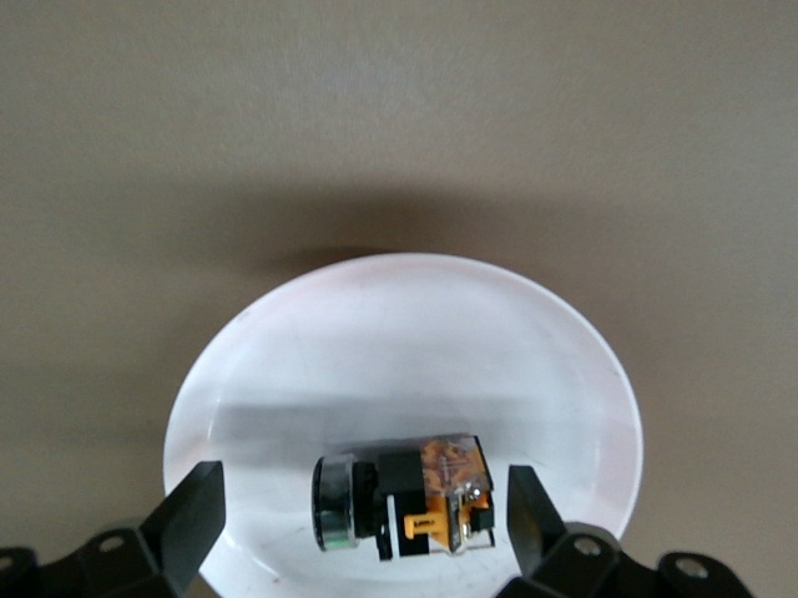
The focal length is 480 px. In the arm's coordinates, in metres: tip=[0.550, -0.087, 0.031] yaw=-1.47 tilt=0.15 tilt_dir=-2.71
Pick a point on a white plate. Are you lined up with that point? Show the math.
White plate: pixel (412, 324)
Where the gripper would land: (370, 423)
Error right in the image ≈ 0.017 m
Error up in the image ≈ 0.043 m
Image right, in the arm's axes = (cos(yaw), sin(yaw)) = (cos(-1.47), sin(-1.47)) = (0.101, -0.995)
Image up, in the arm's axes = (-sin(yaw), cos(yaw)) = (0.995, 0.101)
Move = error right × image right + error up × image up = 0.017 × (0.101, -0.995) + 0.043 × (0.995, 0.101) = (0.045, -0.013) m
New position = tip + move = (0.550, -0.087) + (0.045, -0.013) = (0.595, -0.100) m
Distance to move = √(0.045² + (-0.013)²) = 0.047 m
Lined up (within 0.02 m)? 0.047 ≥ 0.02, so no
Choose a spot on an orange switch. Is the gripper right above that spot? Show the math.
Orange switch: pixel (405, 506)
Where the gripper would land: (370, 423)
Error right in the image ≈ 0.013 m
Error up in the image ≈ -0.015 m
Image right, in the arm's axes = (cos(yaw), sin(yaw)) = (cos(-1.47), sin(-1.47)) = (0.101, -0.995)
Image up, in the arm's axes = (-sin(yaw), cos(yaw)) = (0.995, 0.101)
Move = error right × image right + error up × image up = 0.013 × (0.101, -0.995) + (-0.015) × (0.995, 0.101) = (-0.014, -0.014) m
New position = tip + move = (0.550, -0.087) + (-0.014, -0.014) = (0.536, -0.101) m
Distance to move = √((-0.014)² + (-0.014)²) = 0.01980 m
Lined up (within 0.02 m)? 0.01980 < 0.02, so yes
